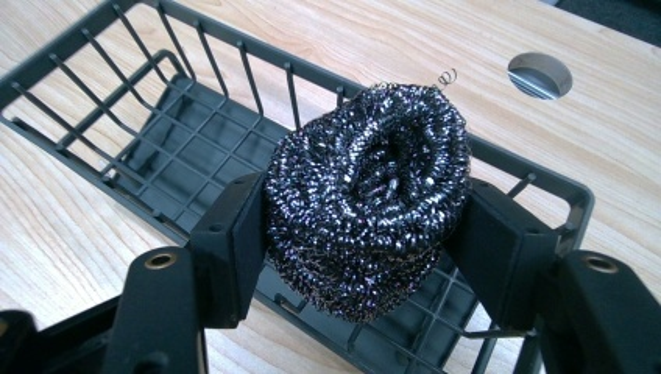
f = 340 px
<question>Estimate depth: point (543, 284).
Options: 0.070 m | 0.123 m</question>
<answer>0.070 m</answer>
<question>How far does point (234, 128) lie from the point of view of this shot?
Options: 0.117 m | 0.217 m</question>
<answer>0.217 m</answer>
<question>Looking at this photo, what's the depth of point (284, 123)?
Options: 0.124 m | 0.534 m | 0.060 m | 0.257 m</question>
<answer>0.257 m</answer>
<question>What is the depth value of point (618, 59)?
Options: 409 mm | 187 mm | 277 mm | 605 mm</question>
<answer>277 mm</answer>
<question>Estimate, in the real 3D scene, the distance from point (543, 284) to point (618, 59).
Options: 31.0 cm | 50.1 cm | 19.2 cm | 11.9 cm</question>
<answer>31.0 cm</answer>
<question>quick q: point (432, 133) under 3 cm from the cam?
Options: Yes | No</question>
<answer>No</answer>
